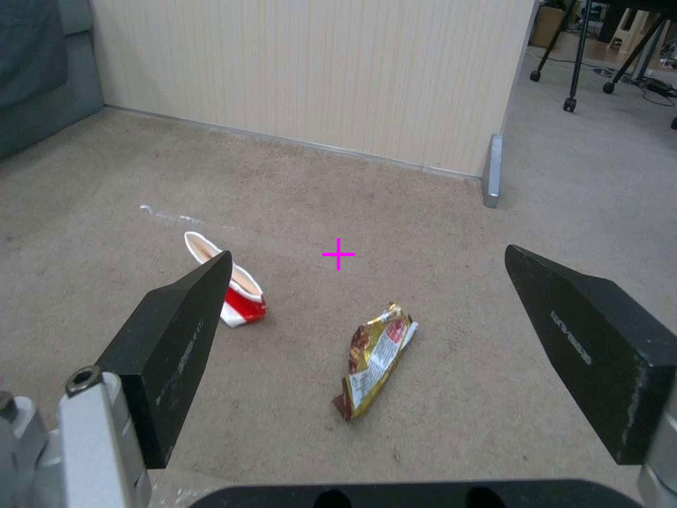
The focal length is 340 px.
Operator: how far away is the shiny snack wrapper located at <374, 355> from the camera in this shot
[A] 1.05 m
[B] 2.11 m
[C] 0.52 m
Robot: C
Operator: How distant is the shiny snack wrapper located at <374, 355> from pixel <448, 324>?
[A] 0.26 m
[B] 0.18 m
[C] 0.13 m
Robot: B
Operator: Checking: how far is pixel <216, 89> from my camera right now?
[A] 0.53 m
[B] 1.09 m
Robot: B
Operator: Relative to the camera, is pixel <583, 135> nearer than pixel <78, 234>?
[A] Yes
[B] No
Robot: B
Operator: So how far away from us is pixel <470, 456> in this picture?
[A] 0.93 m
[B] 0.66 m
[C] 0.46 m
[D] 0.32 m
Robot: C
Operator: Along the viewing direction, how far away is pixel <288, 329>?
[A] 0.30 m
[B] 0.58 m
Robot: B
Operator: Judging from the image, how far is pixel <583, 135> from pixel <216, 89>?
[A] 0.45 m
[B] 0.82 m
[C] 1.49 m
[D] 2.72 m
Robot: C
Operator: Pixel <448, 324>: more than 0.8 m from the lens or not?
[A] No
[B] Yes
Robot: A
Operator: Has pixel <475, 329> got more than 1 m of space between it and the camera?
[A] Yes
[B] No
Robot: B
